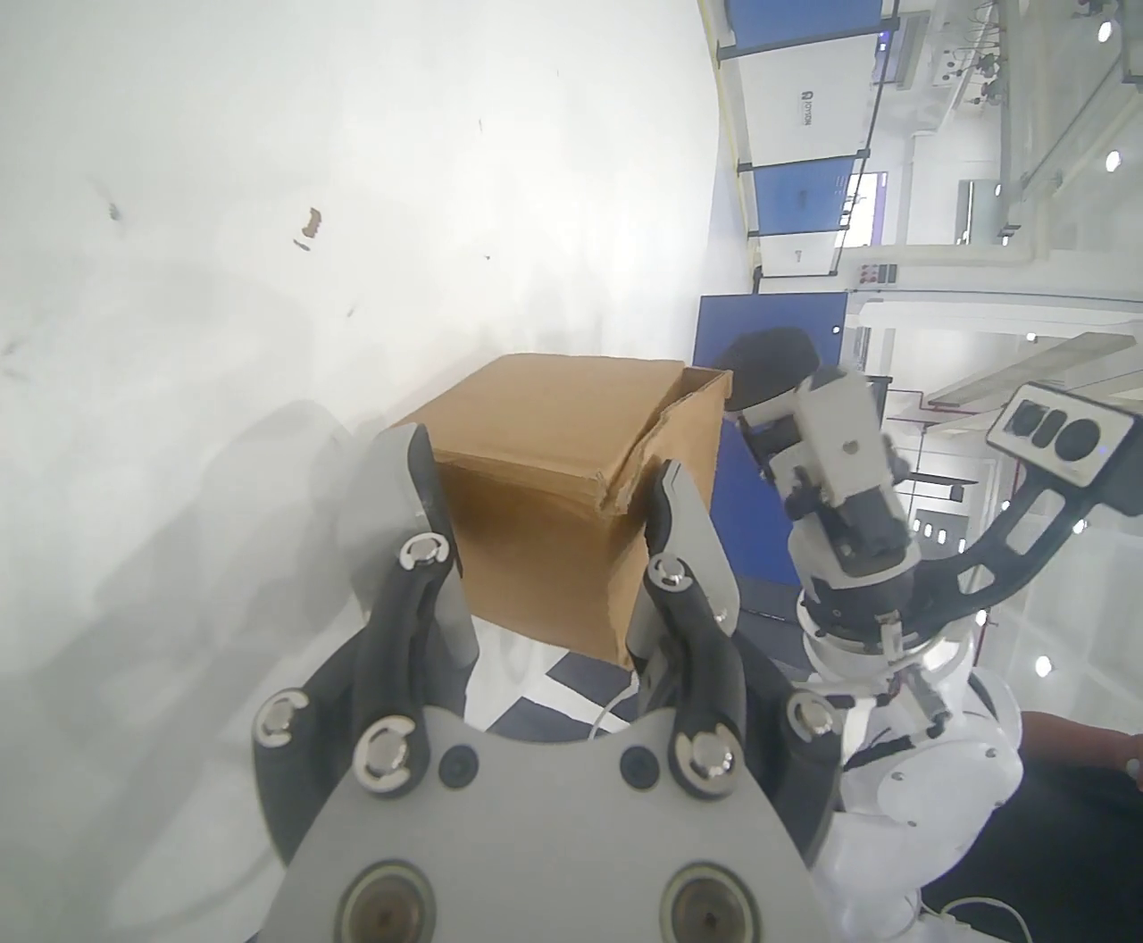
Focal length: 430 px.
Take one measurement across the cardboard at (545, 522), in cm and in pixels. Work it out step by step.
Actual size ≈ 10.5 cm
Edges: (525, 634), (575, 357)
Apparent size = sqrt((575 - 525)^2 + (634 - 357)^2) = 281 px
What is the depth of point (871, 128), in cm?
327.9
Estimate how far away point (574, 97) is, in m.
0.220
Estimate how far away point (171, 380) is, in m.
0.088
